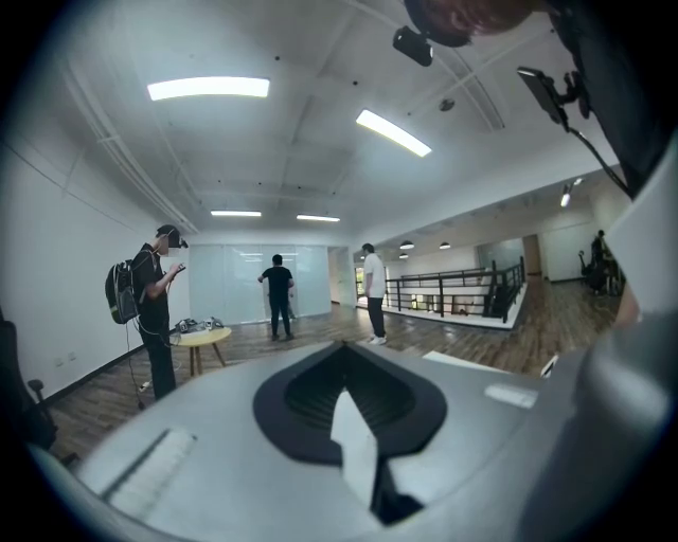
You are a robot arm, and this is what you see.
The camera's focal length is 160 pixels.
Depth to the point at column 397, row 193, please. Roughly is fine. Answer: 356 centimetres.
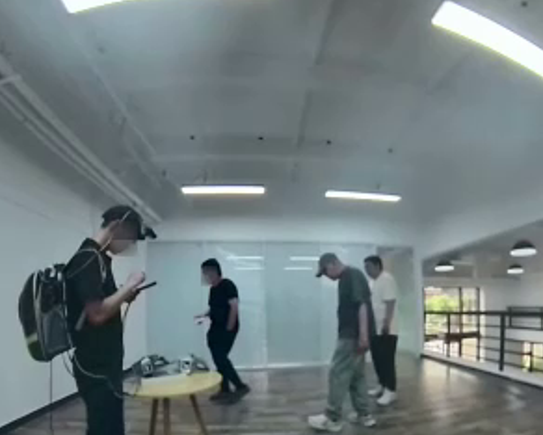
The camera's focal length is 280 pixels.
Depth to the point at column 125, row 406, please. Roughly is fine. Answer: 231 centimetres.
